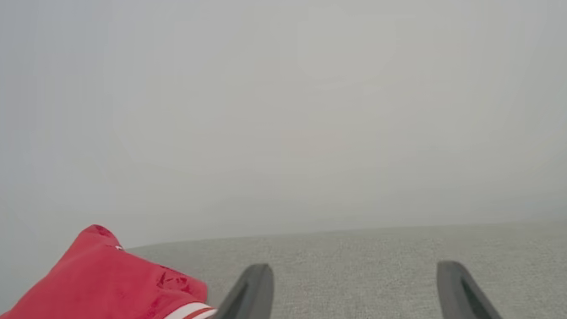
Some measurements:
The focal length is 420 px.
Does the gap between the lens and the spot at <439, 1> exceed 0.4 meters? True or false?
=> True
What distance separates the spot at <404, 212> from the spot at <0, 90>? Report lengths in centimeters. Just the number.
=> 57.3
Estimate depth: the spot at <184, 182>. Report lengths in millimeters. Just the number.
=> 646
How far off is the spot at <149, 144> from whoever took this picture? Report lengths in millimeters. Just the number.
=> 630
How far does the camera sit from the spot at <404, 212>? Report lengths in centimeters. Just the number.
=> 62.9
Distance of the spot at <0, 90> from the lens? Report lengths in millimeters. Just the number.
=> 621
